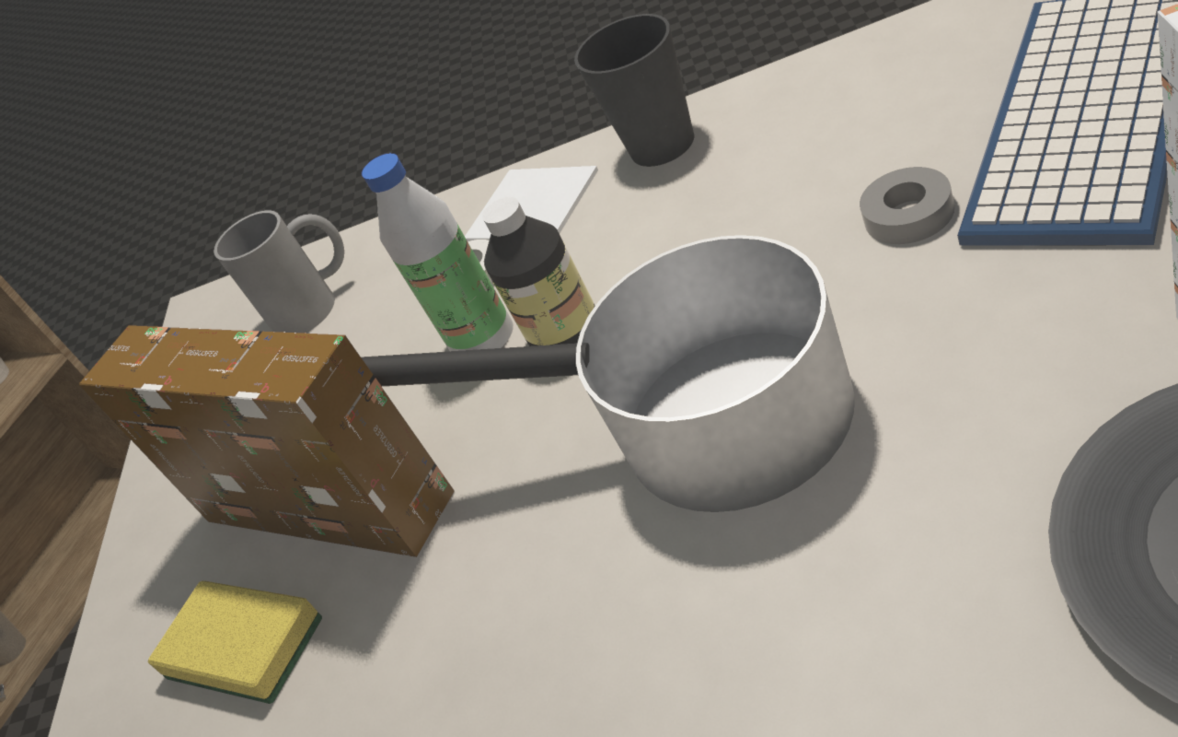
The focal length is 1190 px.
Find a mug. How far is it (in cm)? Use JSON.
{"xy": [280, 269], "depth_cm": 107.6}
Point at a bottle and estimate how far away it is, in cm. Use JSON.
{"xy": [535, 275], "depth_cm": 90.1}
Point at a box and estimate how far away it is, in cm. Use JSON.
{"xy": [273, 434], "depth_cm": 79.8}
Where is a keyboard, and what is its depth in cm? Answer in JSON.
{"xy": [1077, 132], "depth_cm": 89.4}
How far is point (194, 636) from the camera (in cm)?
84.9
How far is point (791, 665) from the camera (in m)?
0.686
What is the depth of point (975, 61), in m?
1.028
